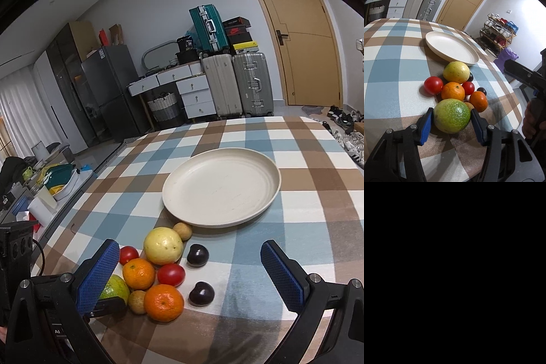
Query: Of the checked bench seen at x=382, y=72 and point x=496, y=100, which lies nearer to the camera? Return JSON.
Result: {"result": "checked bench seen at x=382, y=72"}
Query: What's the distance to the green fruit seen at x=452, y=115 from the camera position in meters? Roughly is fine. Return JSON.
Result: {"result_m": 0.10}
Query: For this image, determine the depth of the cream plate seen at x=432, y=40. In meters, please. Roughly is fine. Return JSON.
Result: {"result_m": 0.28}
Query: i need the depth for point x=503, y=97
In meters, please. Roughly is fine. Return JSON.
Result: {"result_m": 0.30}
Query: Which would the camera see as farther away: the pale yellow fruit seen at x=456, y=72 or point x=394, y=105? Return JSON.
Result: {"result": "pale yellow fruit seen at x=456, y=72"}
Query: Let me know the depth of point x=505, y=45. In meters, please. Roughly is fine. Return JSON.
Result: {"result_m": 1.34}
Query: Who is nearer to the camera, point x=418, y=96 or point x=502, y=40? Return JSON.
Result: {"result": "point x=418, y=96"}
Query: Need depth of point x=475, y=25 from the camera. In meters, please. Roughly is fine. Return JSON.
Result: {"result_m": 2.03}
